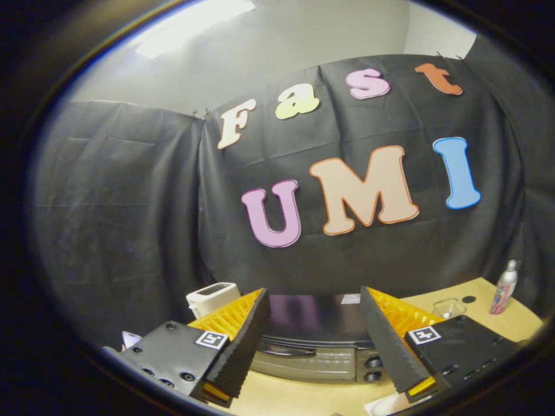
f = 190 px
- Can you tell me whether the surface at (166, 172) or the surface at (421, 261) is closer to the camera?
- the surface at (421, 261)
- Could you estimate how far the surface at (355, 253) is from the camera? [centimeters]
- 64.1 centimeters
- How far into the scene is the surface at (400, 103), counting from the camera? [centimeters]
- 55.9 centimeters
- I'm trying to tell which is farther from the camera, the surface at (436, 93) or the surface at (177, 226).
- the surface at (177, 226)
- Tell me the distance between the surface at (166, 172) and the surface at (436, 93). [centimeters]
- 144.5 centimeters
- How far do you reckon the surface at (274, 114) is from the surface at (421, 261)? [centimeters]
- 101.6 centimeters
